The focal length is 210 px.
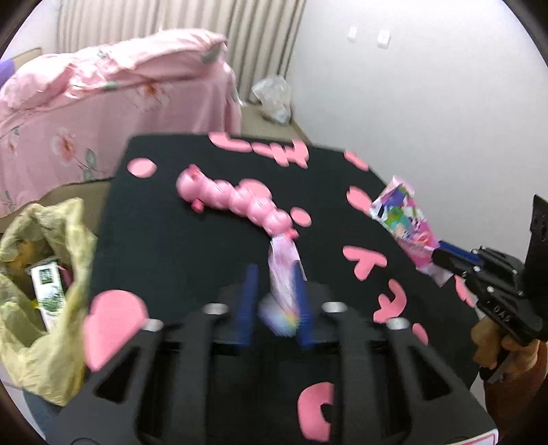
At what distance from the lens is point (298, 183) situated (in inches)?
12.84

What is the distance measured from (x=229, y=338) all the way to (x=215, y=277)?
0.115 m

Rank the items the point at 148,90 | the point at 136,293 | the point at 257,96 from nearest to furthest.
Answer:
the point at 136,293 < the point at 148,90 < the point at 257,96

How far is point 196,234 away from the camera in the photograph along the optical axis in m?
0.203

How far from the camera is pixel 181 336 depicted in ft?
0.204

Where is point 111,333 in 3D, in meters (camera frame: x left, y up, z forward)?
(0.123, -0.088, 0.108)

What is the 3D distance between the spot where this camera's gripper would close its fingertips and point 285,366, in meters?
0.082

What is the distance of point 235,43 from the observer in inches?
60.25

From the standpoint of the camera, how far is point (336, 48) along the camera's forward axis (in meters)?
1.039

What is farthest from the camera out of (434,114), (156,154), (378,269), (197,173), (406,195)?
(434,114)

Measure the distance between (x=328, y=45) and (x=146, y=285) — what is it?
171.7 centimetres

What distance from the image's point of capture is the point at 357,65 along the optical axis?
2.944 feet

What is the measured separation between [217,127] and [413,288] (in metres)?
0.539

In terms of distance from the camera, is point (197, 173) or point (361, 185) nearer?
point (197, 173)

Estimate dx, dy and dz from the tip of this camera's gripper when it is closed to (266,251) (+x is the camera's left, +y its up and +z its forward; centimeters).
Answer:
(0.5, 0.1, 8.3)

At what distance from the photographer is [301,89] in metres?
1.591

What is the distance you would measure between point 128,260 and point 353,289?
0.229 meters

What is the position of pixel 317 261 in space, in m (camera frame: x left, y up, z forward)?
(-0.050, -0.047, 0.224)

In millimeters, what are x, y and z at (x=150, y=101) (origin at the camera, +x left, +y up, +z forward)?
(283, 274, 378)

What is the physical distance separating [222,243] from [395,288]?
8.57 inches

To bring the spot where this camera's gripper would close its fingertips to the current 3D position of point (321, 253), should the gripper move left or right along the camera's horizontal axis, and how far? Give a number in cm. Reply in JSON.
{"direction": "right", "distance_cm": 5.7}

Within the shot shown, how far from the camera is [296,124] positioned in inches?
68.46

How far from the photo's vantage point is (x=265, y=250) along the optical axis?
215mm

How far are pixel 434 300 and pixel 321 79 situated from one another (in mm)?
1566

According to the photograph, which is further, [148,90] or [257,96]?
[257,96]

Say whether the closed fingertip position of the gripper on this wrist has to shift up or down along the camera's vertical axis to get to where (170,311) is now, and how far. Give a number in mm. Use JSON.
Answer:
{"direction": "down", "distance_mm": 39}

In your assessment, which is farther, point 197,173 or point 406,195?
point 197,173
